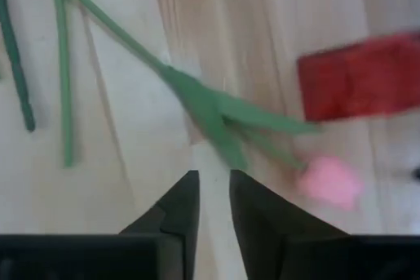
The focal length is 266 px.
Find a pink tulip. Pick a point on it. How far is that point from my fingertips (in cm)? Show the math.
Where the fingertips would meet: at (214, 179), depth ≈ 10.9 cm
Pink tulip: at (329, 182), depth ≈ 18.5 cm
Forward = object depth - fingertip depth = 18.5 - 10.9 = 7.6 cm
Right of the fingertips ≈ 8.8 cm
Down from the fingertips ≈ 1.5 cm
Total distance = √(forward² + right² + down²) = √(7.6² + 8.8² + 1.5²) = 11.7 cm
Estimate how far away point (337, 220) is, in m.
0.213
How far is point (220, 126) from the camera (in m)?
0.173
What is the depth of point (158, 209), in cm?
7.1
